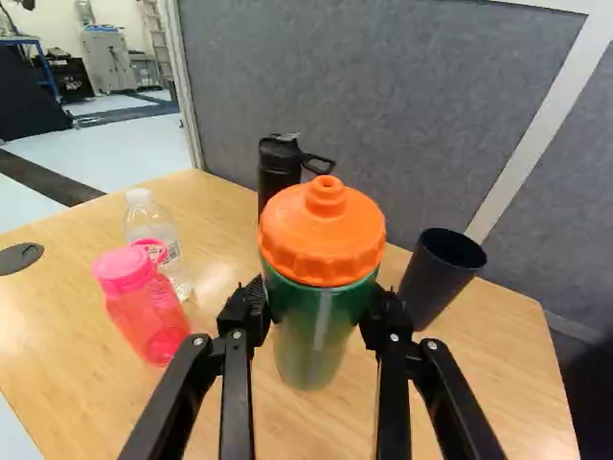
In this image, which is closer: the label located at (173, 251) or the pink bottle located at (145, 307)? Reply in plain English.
The pink bottle, by the look of it.
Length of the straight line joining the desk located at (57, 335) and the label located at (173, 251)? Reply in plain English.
Somewhere around 211 mm.
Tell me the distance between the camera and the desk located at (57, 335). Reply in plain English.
The depth is 320 mm.
